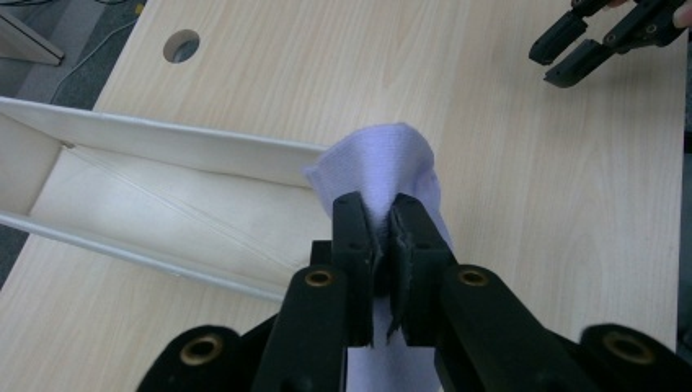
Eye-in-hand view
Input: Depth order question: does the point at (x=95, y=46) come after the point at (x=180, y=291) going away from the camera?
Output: yes
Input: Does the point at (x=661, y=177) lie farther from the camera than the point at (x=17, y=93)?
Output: no
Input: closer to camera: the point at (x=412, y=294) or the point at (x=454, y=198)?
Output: the point at (x=412, y=294)
